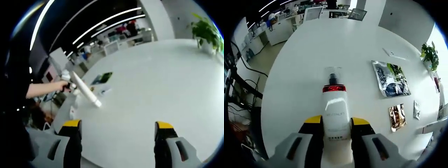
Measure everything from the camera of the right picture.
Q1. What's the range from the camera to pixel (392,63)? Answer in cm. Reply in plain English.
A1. Measured from the camera, pixel (392,63) is 21.1 cm away.

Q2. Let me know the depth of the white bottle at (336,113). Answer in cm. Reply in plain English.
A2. The z-distance from the camera to the white bottle at (336,113) is 9.4 cm.

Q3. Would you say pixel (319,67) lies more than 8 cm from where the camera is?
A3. Yes

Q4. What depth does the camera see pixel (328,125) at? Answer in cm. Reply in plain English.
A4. Looking through the camera, pixel (328,125) is about 8.7 cm away.

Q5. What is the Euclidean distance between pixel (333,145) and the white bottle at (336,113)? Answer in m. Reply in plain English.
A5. Measured in 3D, the distance from pixel (333,145) to the white bottle at (336,113) is 0.047 m.

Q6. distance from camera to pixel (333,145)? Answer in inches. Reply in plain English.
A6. Pixel (333,145) appears at a camera distance of 2.9 in.

